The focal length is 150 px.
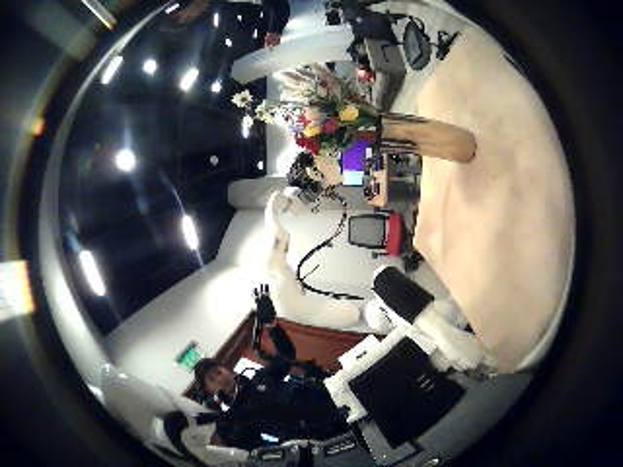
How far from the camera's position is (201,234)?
293.3cm

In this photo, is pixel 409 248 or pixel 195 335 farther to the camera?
pixel 409 248

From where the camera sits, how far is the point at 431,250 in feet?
1.500

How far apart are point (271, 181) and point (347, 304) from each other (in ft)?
9.183

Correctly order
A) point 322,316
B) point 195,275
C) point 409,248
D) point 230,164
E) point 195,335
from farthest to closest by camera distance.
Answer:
point 230,164, point 195,275, point 409,248, point 195,335, point 322,316

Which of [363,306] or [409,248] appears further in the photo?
[409,248]

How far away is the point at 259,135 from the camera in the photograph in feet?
13.582

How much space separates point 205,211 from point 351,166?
3.147 meters

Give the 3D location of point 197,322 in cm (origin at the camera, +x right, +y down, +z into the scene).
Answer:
(-143.2, 122.0, 147.5)

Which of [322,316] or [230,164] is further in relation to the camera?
[230,164]

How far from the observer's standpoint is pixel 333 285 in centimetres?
210.0

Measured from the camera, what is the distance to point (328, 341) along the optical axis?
126.5 centimetres

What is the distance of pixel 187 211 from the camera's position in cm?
253.6

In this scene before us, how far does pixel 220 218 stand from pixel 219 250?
786mm

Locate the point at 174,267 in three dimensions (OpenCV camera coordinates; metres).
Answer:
(-2.581, 0.740, 2.248)

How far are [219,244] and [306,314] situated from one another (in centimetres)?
371.0

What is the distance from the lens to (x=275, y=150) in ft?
14.085

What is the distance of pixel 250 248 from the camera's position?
9.444 ft

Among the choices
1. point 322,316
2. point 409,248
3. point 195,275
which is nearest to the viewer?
point 322,316

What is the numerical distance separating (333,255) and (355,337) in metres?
1.332

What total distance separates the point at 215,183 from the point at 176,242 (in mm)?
1620

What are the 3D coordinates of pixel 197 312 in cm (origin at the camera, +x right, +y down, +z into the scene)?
(-154.5, 117.8, 164.2)

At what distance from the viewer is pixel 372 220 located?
192.1 centimetres
